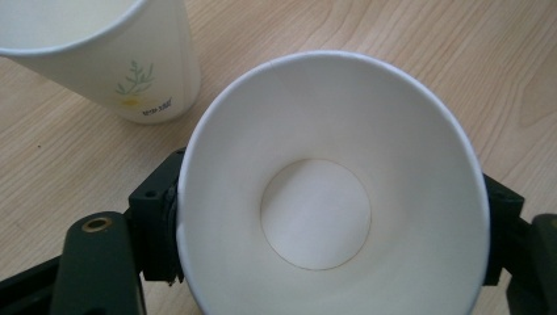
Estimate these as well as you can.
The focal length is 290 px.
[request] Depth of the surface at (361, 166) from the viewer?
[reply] 11.3 cm, roughly.
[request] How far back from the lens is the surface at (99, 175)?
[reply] 14.7 cm.
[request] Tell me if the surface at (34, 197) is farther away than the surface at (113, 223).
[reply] Yes.
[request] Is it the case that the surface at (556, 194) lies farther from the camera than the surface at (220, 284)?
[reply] Yes.
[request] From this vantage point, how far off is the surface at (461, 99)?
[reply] Approximately 16.2 cm.
